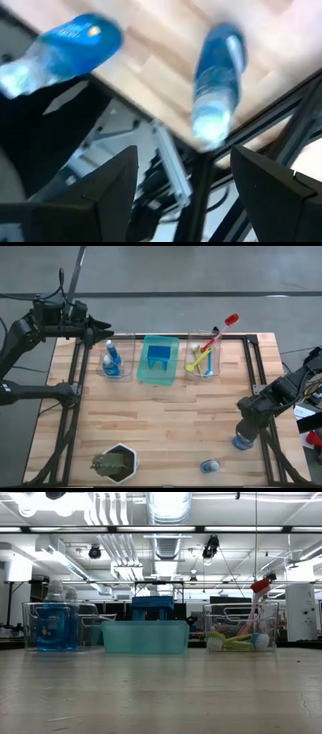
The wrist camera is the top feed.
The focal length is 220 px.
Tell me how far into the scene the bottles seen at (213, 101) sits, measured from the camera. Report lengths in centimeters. The camera is 15.2 centimeters from the bottles seen at (213, 101).
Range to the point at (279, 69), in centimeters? It's about 26.3 centimeters away.
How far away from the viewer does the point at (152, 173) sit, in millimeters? Estimated at 489 millimeters.
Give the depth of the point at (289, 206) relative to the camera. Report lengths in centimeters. Approximately 6.3 centimeters.
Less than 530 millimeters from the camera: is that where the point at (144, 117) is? yes
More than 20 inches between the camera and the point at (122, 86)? no
